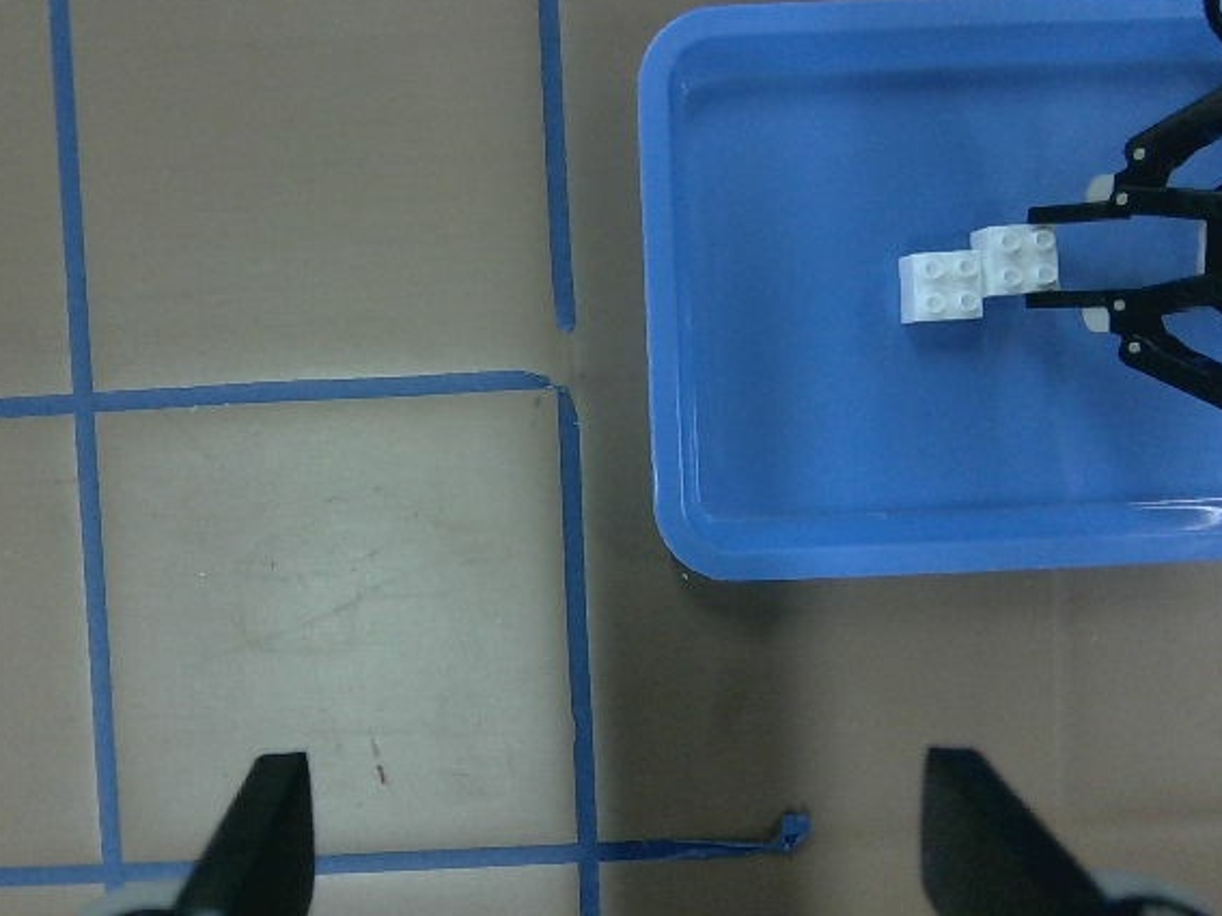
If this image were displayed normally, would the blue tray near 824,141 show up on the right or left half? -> right
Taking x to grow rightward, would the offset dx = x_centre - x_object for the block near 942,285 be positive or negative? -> negative
